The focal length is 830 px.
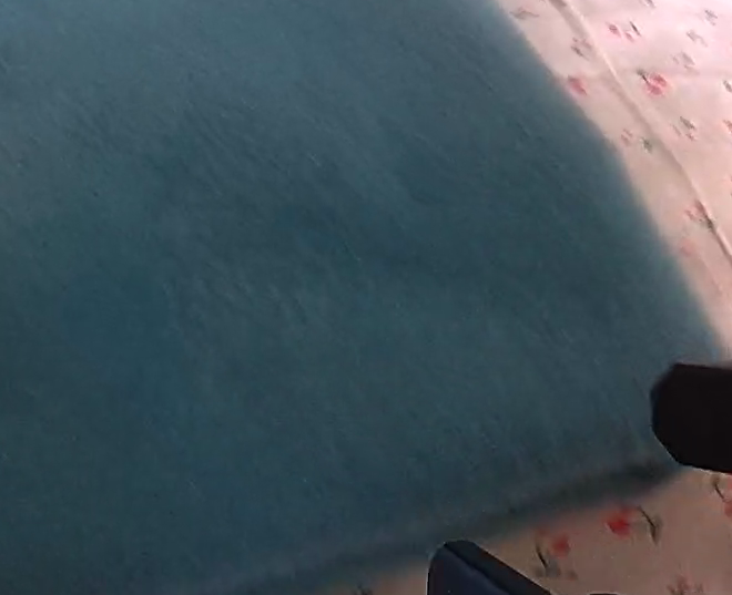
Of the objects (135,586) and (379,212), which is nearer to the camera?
(135,586)

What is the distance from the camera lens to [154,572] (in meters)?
0.15

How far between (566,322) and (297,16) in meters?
0.13

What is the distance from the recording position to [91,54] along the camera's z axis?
225mm

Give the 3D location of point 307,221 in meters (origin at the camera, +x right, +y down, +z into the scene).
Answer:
(-0.013, -0.018, 0.195)

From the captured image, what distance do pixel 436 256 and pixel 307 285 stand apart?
0.104 ft

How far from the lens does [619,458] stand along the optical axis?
0.19 meters

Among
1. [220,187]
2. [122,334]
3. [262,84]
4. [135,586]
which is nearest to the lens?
[135,586]

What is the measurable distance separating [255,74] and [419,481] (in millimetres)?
119

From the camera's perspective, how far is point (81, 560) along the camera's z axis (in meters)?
0.15

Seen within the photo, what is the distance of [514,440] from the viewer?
0.580 ft

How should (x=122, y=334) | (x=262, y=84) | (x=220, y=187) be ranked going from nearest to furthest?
(x=122, y=334), (x=220, y=187), (x=262, y=84)

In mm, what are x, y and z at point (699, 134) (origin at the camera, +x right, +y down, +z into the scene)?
(148, -71, 337)

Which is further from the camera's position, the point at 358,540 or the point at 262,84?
the point at 262,84

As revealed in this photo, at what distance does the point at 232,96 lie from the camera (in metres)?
0.21

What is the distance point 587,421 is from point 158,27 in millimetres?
165

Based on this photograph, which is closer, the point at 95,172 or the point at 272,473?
the point at 272,473

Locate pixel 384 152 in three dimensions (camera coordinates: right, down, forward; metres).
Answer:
(0.005, -0.036, 0.206)

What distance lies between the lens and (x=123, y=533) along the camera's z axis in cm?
15.4

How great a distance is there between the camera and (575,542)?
8.85 inches

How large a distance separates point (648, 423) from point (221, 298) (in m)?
0.10

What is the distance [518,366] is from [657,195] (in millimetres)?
156

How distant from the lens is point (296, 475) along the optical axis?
0.541 feet
